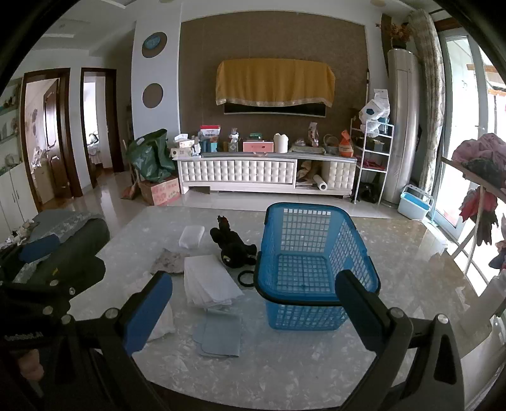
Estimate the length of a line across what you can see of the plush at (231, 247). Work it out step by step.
Real span ≈ 12.7 cm
Edge pixels: (211, 228), (250, 265)
Apparent span = √((250 - 211)² + (265 - 228)²) = 54 px
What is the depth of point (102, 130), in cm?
253.9
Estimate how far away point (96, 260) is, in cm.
9.5
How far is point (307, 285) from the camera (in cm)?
36.9
